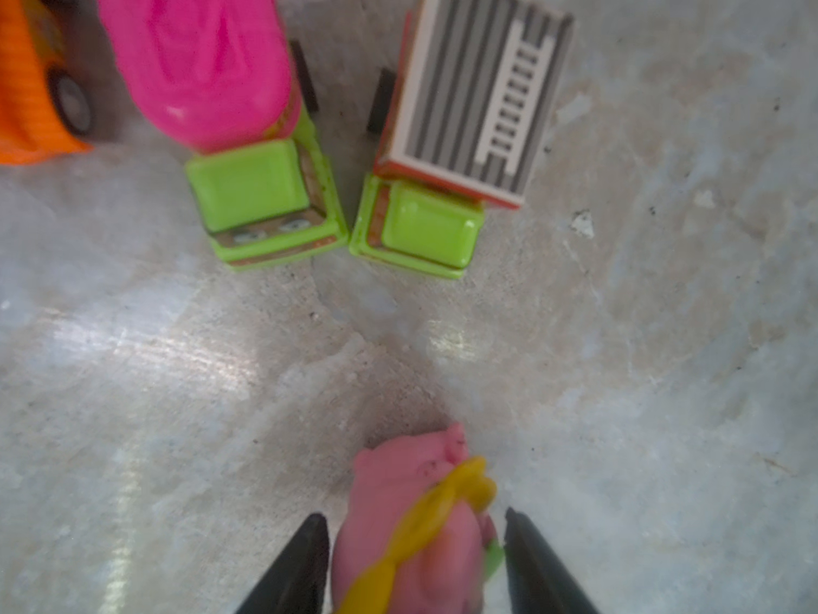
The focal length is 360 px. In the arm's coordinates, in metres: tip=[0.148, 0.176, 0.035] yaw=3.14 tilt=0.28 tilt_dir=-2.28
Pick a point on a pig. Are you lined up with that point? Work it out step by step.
Pig: at (453, 568)
Spot straight below the gripper: (399, 466)
Gap right in the picture ≈ 0.002 m
Gap up in the picture ≈ 0.016 m (measured in the arm's xy plane; from this camera angle, the point appears below the landing spot)
Picture right, in the arm's axes = (cos(yaw), sin(yaw)) = (cos(3.14), sin(3.14)) = (-1.000, 0.002)
Picture up, in the arm's axes = (-sin(yaw), cos(yaw)) = (-0.002, -1.000)
Move = gap right * picture right + gap up * picture up = 0.002 * (-1.000, 0.002) + 0.016 * (-0.002, -1.000) = (-0.002, -0.016) m
Target = tip + move = (0.148, 0.176) + (-0.002, -0.016) = (0.146, 0.160) m
Distance to move = sqrt((-0.002)^2 + (-0.016)^2) = 0.016 m
Lined up (within 0.02 m)? 0.016 < 0.02, so yes
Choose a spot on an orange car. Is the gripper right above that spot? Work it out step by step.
Orange car: at (8, 112)
Spot straight below the gripper: (399, 466)
Gap right in the picture ≈ -0.071 m
Gap up in the picture ≈ 0.091 m
Picture right, in the arm's axes = (cos(yaw), sin(yaw)) = (cos(3.14), sin(3.14)) = (-1.000, 0.002)
Picture up, in the arm's axes = (-sin(yaw), cos(yaw)) = (-0.002, -1.000)
Move = gap right * picture right + gap up * picture up = -0.071 * (-1.000, 0.002) + 0.091 * (-0.002, -1.000) = (0.071, -0.091) m
Target = tip + move = (0.148, 0.176) + (0.071, -0.091) = (0.219, 0.085) m
Distance to move = sqrt(0.071^2 + (-0.091)^2) = 0.115 m
Lined up (within 0.02 m)? 0.115 >= 0.02, so no
